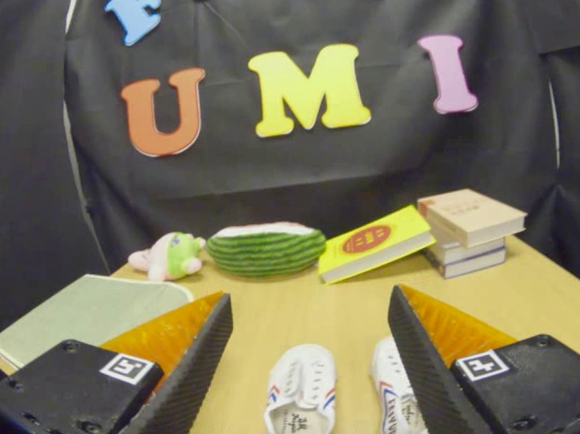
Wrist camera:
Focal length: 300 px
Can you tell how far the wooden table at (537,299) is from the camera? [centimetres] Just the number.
37.0
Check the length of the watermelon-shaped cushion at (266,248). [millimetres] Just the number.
289
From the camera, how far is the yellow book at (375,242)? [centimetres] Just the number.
65.6
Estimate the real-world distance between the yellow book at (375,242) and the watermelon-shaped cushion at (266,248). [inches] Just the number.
9.9
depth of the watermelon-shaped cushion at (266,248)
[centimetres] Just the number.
65.6
